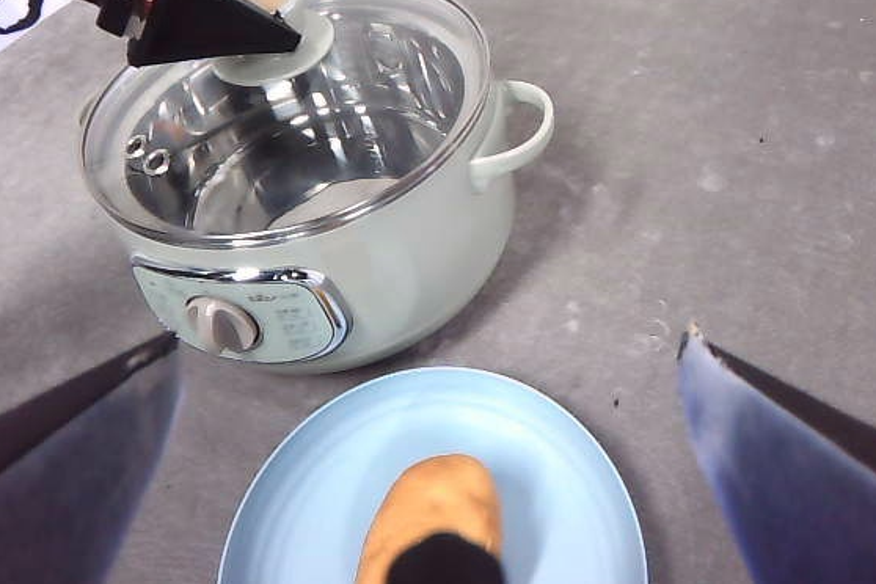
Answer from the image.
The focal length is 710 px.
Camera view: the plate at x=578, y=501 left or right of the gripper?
Right
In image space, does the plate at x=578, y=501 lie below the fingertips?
Yes
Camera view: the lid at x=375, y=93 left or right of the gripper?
Left
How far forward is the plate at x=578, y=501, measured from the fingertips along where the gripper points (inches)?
6.4 in
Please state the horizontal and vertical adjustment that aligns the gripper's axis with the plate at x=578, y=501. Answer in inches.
Right 2.9 in, then down 7.5 in
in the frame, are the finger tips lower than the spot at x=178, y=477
No
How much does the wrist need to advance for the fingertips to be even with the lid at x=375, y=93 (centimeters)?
38.4 cm
